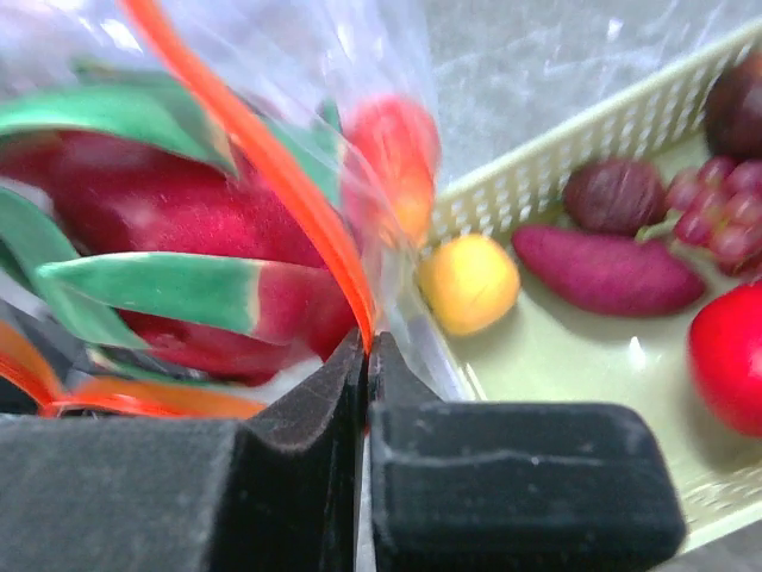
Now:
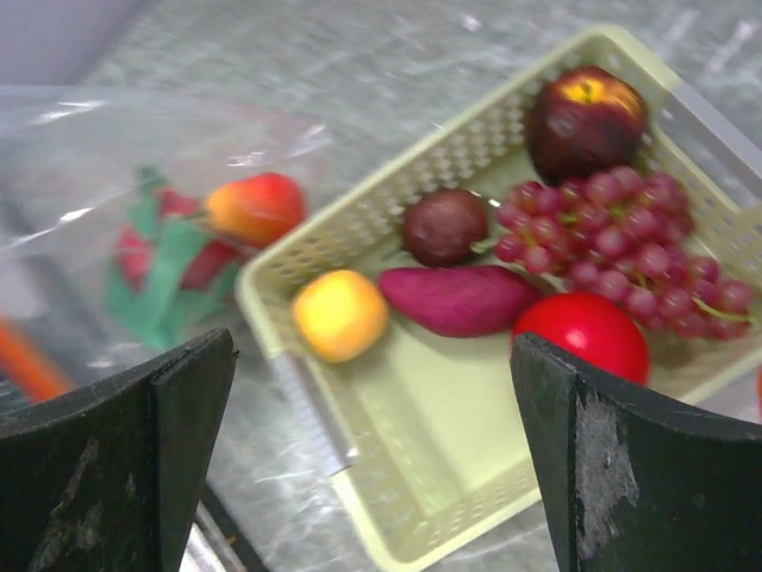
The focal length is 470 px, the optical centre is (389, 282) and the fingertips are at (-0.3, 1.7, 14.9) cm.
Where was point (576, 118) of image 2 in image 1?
out of view
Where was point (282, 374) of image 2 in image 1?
[412, 345]
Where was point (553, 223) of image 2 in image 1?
[755, 203]
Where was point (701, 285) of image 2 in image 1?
out of view
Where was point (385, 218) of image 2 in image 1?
[529, 194]
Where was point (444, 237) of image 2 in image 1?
[617, 202]
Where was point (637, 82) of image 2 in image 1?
out of view
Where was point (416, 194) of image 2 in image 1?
[569, 171]
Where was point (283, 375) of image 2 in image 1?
[413, 347]
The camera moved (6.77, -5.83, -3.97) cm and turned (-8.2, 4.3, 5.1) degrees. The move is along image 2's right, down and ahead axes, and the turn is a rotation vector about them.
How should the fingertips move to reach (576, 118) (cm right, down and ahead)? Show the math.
Same point in image 1: out of view, so can't triangulate
Depth by eye: about 27.8 cm
Right of the camera: about 11.2 cm
Down from the camera: about -9.8 cm
Offset = (right, down, depth) - fingertips = (11.2, -9.8, 27.8) - (-0.3, 1.7, 14.9) = (11.5, -11.5, 12.9) cm
Between the fingers? no
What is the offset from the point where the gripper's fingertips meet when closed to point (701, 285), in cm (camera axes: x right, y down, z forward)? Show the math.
Same point in image 1: out of view, so can't triangulate
Depth by eye: about 27.1 cm
Right of the camera: about 18.2 cm
Down from the camera: about 0.2 cm
Offset = (right, down, depth) - fingertips = (18.2, 0.2, 27.1) - (-0.3, 1.7, 14.9) = (18.5, -1.5, 12.2) cm
Between the fingers? no
